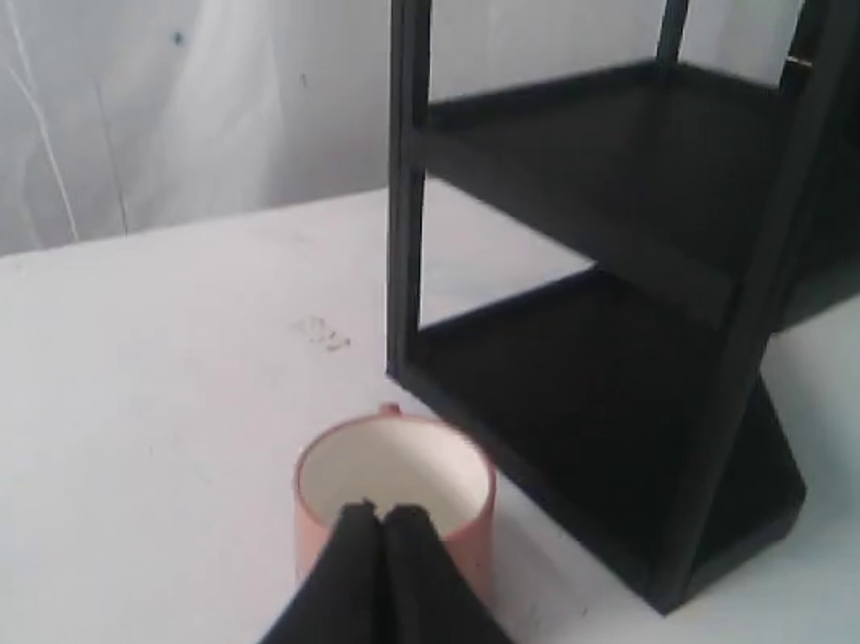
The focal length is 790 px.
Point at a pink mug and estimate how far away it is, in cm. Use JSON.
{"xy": [385, 458], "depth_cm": 35.7}
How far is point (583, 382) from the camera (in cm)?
50.6
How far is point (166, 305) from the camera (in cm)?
61.6
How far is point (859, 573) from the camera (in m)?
0.389
